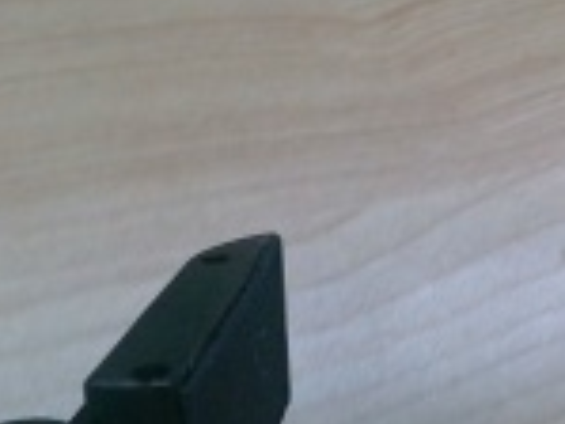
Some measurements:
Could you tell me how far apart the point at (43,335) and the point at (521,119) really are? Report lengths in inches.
4.1 inches.
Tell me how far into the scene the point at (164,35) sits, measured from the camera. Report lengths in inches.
7.4 inches.
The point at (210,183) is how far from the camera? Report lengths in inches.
6.6 inches.
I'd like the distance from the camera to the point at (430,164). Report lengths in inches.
6.7 inches.
